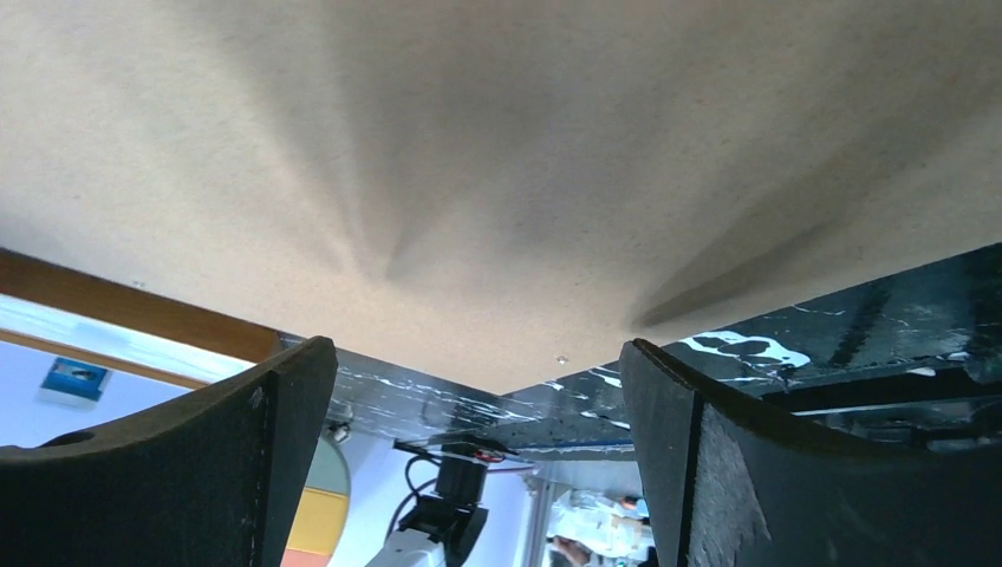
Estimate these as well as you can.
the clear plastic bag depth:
106.4 centimeters
